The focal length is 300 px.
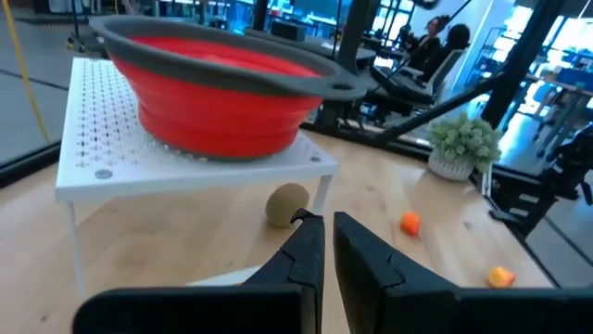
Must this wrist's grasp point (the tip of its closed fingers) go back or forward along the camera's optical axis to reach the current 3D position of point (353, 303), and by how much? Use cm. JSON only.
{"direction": "back", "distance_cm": 3.0}

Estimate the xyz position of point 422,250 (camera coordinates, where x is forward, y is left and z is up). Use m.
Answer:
(0.424, -0.175, -0.115)

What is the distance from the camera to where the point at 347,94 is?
0.640 ft

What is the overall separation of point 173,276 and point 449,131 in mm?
574

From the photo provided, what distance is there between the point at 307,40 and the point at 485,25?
171.78 inches

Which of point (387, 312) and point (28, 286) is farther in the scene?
point (28, 286)

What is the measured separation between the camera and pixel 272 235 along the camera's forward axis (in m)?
0.384

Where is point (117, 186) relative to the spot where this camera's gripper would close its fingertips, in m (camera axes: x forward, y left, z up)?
(0.081, 0.127, 0.009)

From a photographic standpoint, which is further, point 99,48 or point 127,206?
point 99,48

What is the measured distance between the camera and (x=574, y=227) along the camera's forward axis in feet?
8.458

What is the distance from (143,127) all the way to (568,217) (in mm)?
3657

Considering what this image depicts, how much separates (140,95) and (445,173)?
62.2 cm

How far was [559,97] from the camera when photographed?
13.414 feet

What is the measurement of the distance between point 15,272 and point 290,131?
275mm

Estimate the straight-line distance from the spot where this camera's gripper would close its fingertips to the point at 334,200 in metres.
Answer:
0.385

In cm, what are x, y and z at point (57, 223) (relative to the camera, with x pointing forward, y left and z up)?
(32.2, 26.1, -5.8)

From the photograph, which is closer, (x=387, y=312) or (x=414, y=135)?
(x=387, y=312)

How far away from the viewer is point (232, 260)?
1.089ft

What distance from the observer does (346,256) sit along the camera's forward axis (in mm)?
86

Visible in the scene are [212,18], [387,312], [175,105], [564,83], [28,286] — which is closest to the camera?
[387,312]

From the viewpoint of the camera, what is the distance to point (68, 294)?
0.257 meters

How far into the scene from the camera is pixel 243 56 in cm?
34.0

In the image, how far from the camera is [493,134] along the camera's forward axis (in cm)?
59.8

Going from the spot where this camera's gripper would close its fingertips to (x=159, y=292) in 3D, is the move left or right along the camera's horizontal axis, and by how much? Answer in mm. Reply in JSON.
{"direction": "left", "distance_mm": 27}

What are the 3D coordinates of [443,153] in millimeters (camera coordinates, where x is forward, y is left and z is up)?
(635, -307, 35)

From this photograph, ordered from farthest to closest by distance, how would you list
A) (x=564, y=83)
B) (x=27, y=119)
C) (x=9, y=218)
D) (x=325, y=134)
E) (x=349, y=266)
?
1. (x=564, y=83)
2. (x=27, y=119)
3. (x=325, y=134)
4. (x=9, y=218)
5. (x=349, y=266)

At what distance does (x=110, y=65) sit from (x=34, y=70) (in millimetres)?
3557
